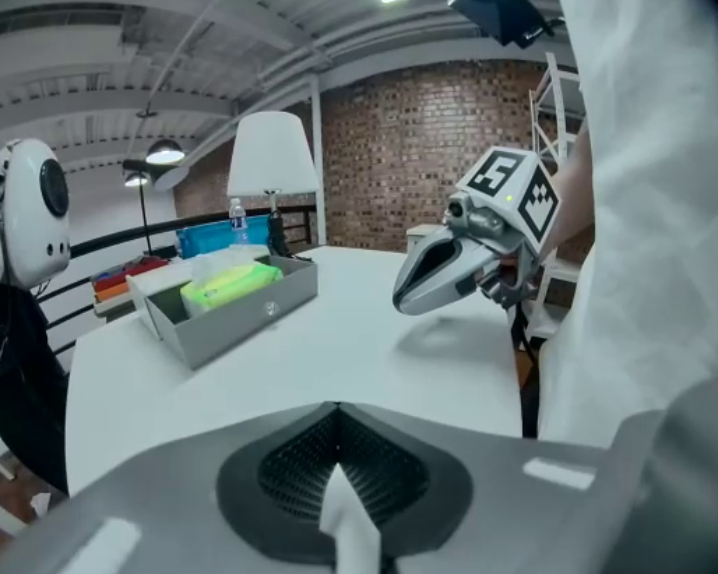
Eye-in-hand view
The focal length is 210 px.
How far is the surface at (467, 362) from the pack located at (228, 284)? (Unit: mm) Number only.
299
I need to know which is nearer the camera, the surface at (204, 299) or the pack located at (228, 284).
surface at (204, 299)
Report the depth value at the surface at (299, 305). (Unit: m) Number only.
0.331
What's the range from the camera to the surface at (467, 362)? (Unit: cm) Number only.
21.0
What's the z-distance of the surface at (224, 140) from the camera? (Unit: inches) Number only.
115.0
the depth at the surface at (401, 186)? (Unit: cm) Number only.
210.8
